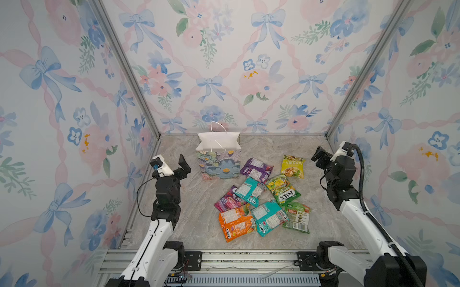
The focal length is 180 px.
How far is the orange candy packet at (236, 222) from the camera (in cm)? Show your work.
Edges: (221, 228), (252, 216)
Physical size ~ 15.1 cm
Apparent size = sqrt((252 - 221)**2 + (228 - 216)**2) = 33 px
Distance = focal length * physical size / apparent size = 180 * 15.1 / 33 = 82.4 cm
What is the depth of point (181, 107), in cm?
110.7
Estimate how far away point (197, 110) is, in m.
1.121
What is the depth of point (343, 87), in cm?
100.1
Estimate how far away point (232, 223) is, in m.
0.826
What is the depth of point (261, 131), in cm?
126.3
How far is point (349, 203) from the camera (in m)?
0.548
